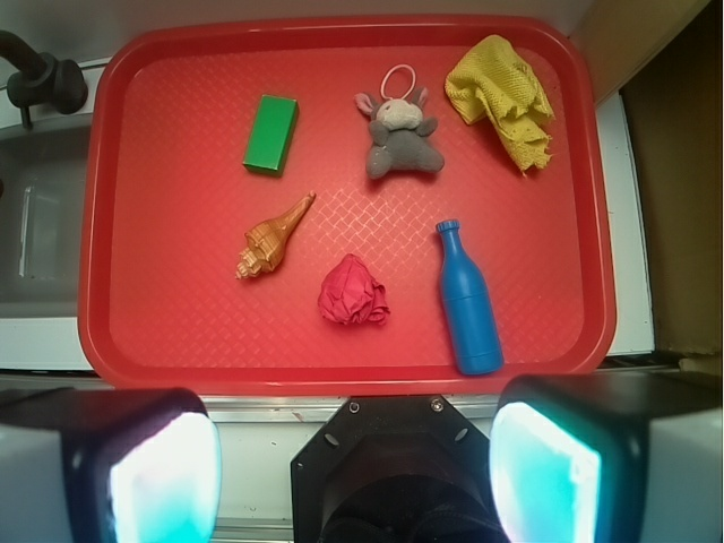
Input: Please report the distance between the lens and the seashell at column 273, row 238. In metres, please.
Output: It's 0.287 m away.
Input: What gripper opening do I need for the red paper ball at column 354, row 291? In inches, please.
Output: About 1.9 in, judging by the image.
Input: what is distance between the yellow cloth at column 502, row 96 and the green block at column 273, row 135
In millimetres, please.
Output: roughly 180 mm
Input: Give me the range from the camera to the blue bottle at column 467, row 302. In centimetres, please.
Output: The camera is 26.5 cm from the blue bottle at column 467, row 302.
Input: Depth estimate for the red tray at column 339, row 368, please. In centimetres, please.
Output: Depth: 29.1 cm.
